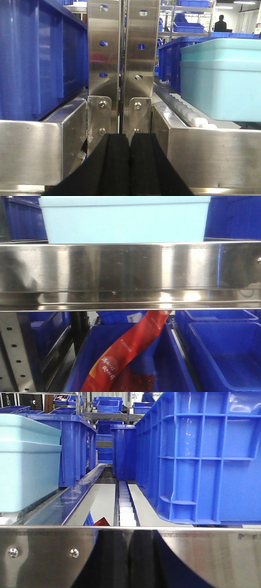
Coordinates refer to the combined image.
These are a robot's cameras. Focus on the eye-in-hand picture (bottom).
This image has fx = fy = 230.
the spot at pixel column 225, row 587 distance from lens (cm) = 24
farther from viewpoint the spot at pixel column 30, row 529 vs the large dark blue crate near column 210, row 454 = large dark blue crate near column 210, row 454
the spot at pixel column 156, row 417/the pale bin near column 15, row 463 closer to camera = pale bin near column 15, row 463
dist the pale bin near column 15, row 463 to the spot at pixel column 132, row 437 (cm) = 46
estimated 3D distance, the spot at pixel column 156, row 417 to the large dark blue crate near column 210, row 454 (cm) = 11
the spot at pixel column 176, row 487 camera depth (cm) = 29
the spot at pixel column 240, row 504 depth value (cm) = 30
